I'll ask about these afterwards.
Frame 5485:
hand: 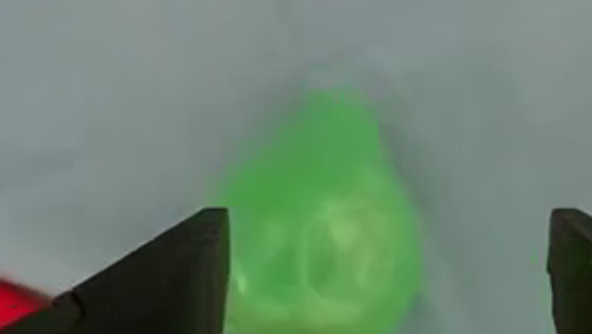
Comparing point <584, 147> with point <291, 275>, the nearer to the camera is point <291, 275>.
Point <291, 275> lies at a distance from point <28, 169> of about 92 mm.
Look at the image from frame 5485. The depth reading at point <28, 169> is 191 mm.
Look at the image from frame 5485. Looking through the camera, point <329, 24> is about 179 mm away.
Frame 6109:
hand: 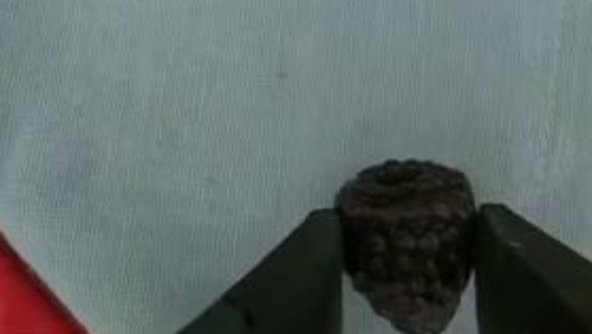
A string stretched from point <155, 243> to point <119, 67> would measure 29 mm.
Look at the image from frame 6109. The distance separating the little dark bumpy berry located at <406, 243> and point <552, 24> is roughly 48 mm.
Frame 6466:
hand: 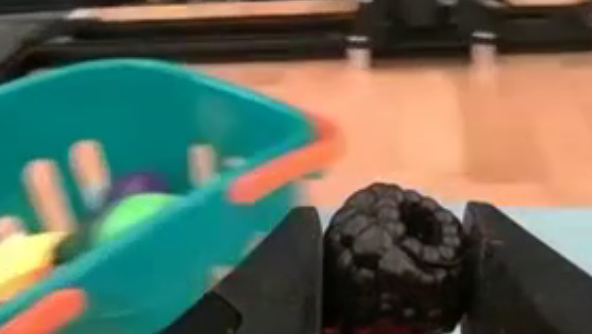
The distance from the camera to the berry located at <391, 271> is 90 mm.
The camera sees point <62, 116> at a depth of 371 mm.
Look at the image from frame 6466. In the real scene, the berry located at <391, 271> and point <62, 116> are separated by 315 mm, point to point.
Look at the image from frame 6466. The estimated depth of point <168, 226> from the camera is 244 mm.
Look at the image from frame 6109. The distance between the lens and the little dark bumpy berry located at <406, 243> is 97 mm.
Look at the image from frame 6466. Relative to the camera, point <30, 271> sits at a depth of 340 mm.
